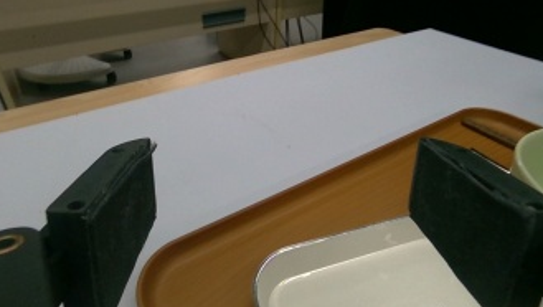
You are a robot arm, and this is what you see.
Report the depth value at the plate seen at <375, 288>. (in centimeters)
around 21.7 centimeters
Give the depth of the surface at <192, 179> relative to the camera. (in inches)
around 11.5 inches
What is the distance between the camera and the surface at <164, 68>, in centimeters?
around 196.1 centimeters
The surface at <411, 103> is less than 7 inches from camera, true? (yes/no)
no
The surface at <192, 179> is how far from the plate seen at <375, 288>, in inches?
around 6.2 inches
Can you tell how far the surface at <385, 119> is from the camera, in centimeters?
around 38.3 centimeters
